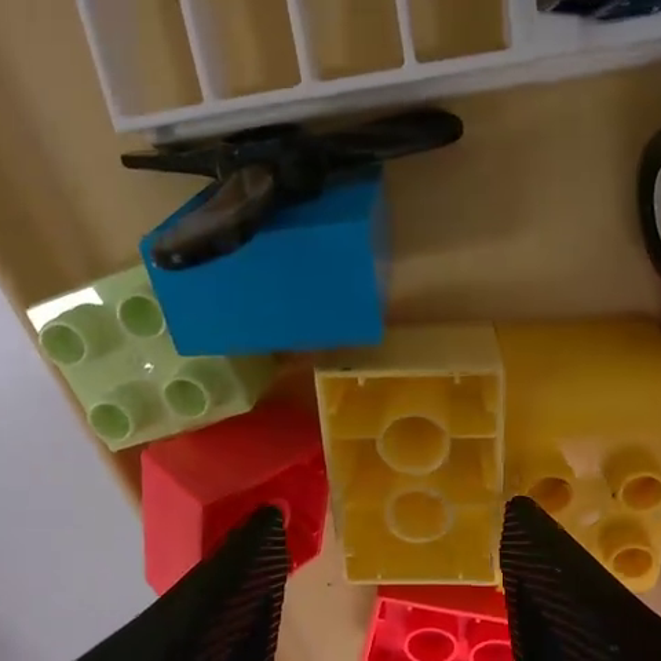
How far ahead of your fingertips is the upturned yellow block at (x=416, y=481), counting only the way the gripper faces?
0.3 inches
